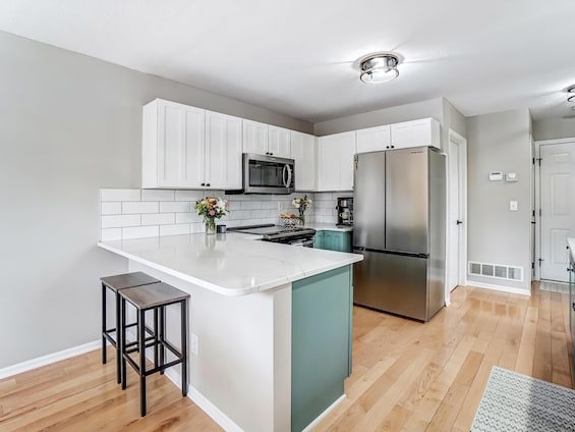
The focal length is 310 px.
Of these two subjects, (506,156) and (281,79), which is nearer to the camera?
(281,79)

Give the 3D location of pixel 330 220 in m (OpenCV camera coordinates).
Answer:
(0.63, 0.07, 4.61)

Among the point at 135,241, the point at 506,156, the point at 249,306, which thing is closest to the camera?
the point at 249,306

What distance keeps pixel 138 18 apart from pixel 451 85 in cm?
288

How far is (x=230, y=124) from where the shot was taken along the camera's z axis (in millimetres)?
3228

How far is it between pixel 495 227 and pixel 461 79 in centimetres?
227

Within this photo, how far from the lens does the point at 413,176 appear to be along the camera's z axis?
317cm

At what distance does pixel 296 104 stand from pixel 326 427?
3.34 m

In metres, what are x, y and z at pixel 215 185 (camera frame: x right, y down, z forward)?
(-0.72, -0.30, 3.12)

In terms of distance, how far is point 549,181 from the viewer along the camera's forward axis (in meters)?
4.53

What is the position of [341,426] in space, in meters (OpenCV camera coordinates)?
(0.30, 1.17, 1.74)

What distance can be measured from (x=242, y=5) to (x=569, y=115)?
4874 millimetres

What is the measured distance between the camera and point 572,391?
6.53ft

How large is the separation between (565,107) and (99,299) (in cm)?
571

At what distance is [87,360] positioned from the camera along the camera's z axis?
2.51 meters

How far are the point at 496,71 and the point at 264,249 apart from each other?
2.68 metres

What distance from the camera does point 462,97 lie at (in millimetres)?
3565

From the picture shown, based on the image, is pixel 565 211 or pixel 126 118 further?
pixel 565 211

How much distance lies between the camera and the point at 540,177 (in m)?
4.60

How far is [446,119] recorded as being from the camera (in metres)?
3.66

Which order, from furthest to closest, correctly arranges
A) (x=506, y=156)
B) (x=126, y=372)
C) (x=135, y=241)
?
(x=506, y=156) → (x=135, y=241) → (x=126, y=372)

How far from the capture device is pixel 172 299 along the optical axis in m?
1.92

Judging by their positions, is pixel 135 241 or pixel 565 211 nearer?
pixel 135 241
